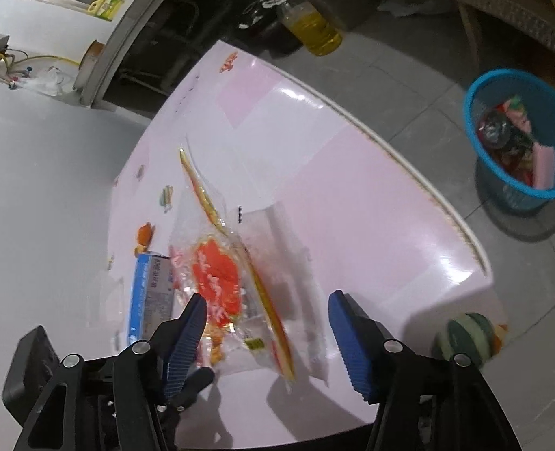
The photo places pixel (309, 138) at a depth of 163 millimetres.
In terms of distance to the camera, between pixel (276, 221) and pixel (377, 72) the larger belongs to pixel (377, 72).
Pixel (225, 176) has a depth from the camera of 222 millimetres.
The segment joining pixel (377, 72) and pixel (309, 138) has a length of 762 millimetres.
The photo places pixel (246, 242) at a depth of 179 millimetres.
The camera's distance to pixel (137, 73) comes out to 1163 millimetres.
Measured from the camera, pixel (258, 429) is 128 millimetres away.
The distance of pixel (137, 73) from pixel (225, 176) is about 1546 millimetres.
